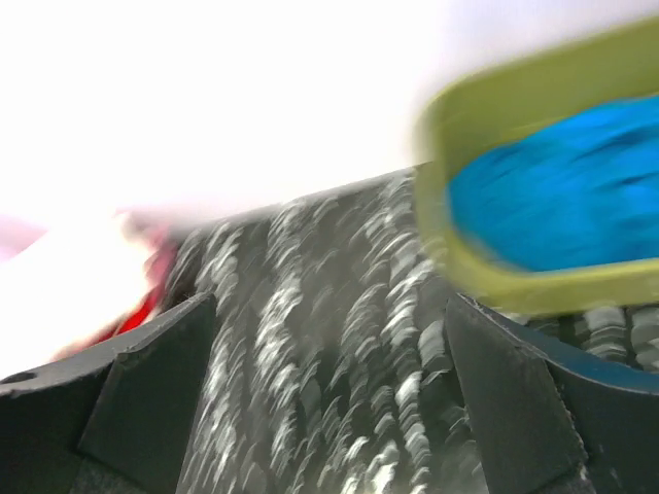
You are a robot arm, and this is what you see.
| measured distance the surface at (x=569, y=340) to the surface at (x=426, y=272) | 19.6 cm |
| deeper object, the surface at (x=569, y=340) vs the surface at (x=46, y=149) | The surface at (x=46, y=149) |
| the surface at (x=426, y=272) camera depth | 57.8 cm |
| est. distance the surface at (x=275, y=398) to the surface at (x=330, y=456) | 11.9 cm |
